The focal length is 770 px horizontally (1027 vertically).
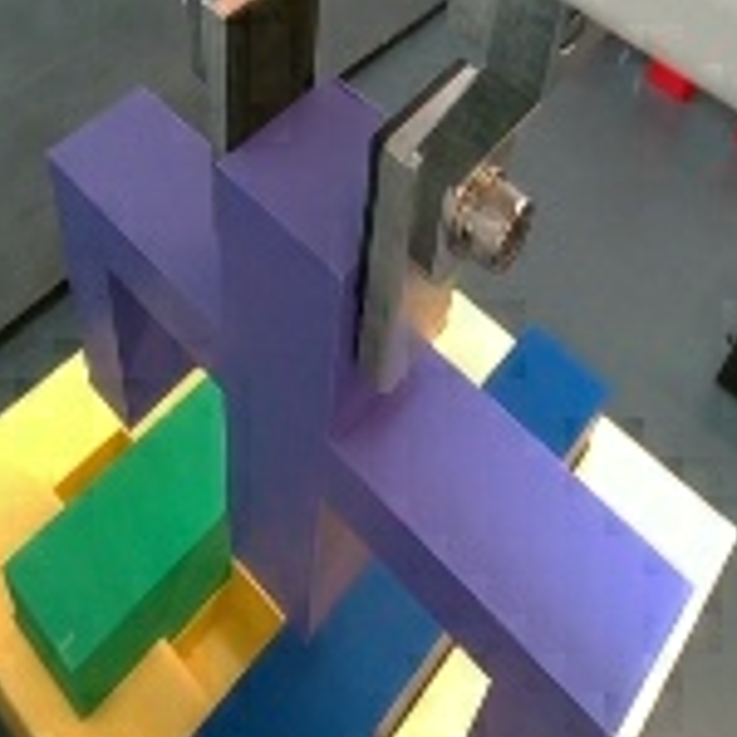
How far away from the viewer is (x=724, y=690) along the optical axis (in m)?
0.341

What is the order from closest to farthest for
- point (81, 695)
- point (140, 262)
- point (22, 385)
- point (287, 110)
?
point (287, 110) → point (140, 262) → point (81, 695) → point (22, 385)

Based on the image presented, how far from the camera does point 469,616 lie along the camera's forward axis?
0.149 meters

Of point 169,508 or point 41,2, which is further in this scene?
point 41,2

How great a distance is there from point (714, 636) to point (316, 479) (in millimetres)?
260

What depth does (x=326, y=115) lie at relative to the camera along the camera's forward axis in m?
0.153

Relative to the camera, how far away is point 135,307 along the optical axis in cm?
21.4

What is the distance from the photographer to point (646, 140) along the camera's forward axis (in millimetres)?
556

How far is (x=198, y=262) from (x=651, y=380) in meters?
0.319

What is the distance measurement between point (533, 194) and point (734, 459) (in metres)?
0.170

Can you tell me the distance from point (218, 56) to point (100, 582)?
142 millimetres

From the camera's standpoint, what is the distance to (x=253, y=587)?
10.69 inches

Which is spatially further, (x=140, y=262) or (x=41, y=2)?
(x=41, y=2)

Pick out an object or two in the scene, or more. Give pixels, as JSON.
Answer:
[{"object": "yellow board", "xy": [17, 528]}]

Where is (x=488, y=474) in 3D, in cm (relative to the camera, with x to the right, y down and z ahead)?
(2.4, 1.6, 15.9)

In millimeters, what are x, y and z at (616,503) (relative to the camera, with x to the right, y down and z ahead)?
(96, 40, 314)

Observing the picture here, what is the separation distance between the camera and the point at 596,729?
137 mm

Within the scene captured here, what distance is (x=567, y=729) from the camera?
5.60 inches
